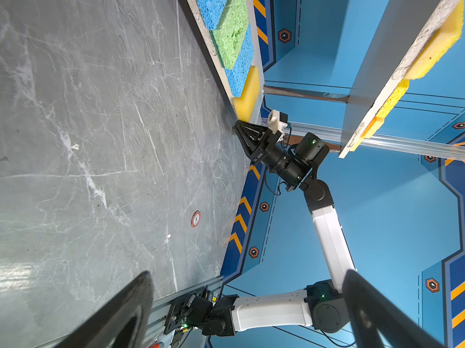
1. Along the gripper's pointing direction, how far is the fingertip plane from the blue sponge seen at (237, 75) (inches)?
~14.4 in.
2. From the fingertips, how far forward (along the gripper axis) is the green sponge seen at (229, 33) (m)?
~0.315 m.
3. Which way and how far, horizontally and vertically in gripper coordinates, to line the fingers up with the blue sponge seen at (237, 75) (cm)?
Left by 1.7 cm and up by 7.2 cm.
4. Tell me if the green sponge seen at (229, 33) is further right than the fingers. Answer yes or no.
No.
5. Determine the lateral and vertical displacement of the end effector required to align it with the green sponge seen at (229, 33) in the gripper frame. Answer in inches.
Left by 1.0 in and up by 5.2 in.
